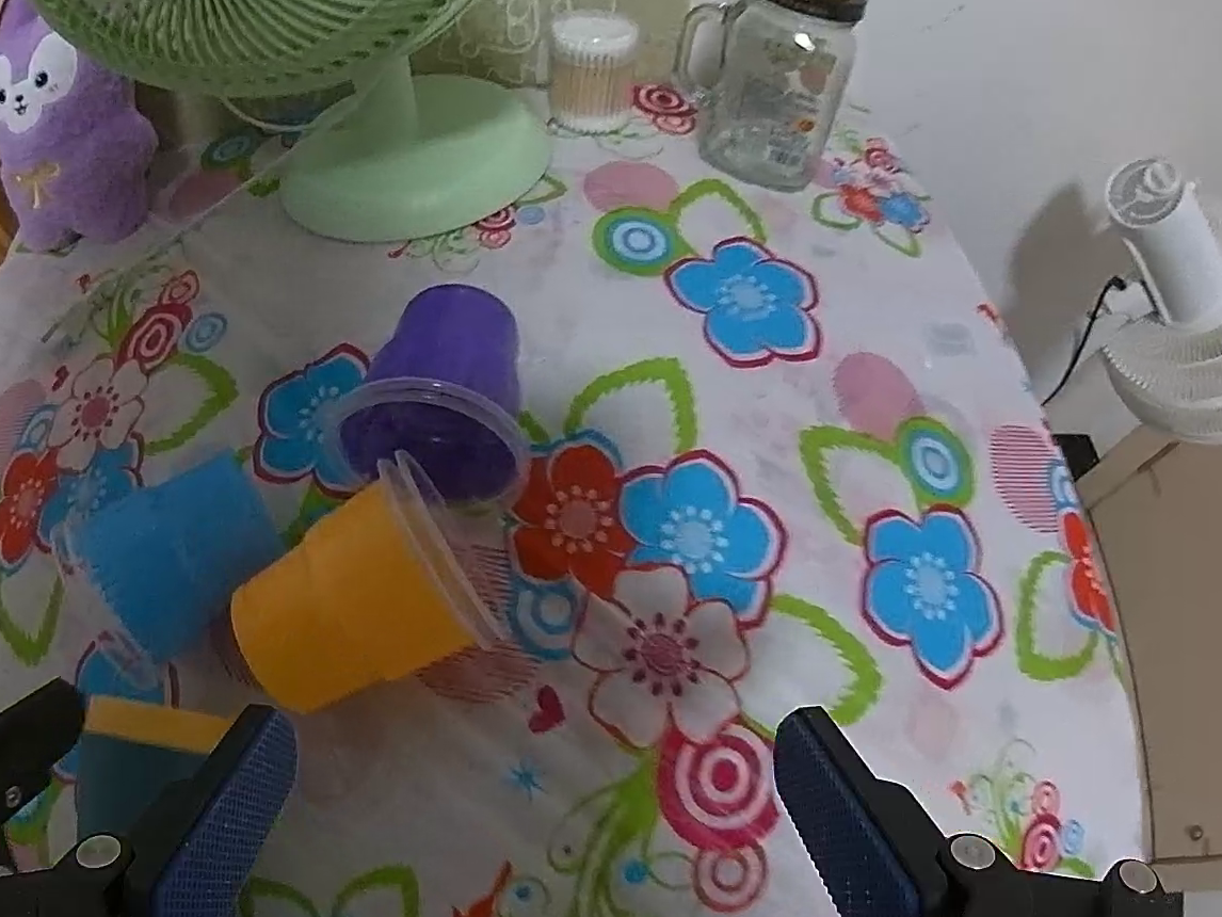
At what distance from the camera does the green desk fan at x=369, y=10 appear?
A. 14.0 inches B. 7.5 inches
B. 7.5 inches
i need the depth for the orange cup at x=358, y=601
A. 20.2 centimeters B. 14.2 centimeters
A. 20.2 centimeters
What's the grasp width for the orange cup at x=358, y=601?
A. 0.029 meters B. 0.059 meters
B. 0.059 meters
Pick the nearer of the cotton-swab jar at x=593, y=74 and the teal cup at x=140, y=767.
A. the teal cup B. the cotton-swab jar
A. the teal cup
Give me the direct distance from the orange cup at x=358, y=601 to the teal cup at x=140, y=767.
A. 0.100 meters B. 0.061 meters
A. 0.100 meters
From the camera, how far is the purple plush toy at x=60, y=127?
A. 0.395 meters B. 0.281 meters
B. 0.281 meters
